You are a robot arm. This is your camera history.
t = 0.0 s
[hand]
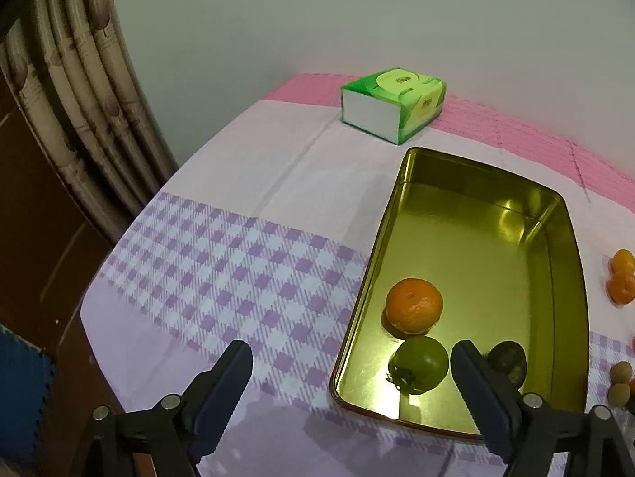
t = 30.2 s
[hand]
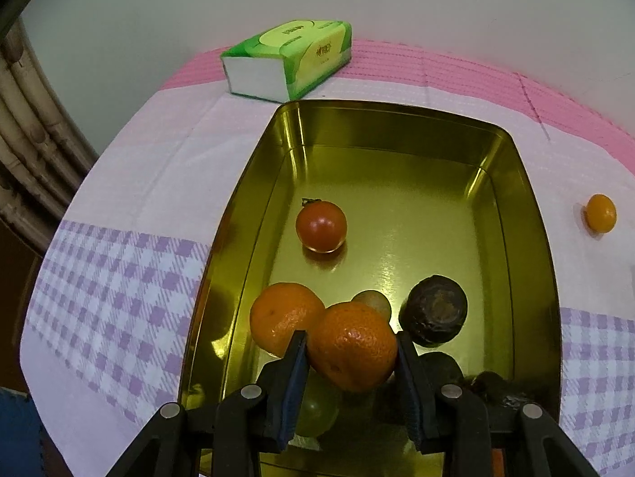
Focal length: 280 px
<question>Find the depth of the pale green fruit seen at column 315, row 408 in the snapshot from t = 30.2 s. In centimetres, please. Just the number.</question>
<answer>11.2</answer>
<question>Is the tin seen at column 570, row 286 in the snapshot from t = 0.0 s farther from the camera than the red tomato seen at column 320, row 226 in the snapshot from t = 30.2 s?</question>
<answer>yes</answer>
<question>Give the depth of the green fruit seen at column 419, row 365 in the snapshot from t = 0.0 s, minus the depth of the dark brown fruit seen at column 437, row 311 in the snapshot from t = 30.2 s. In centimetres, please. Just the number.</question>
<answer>2.1</answer>
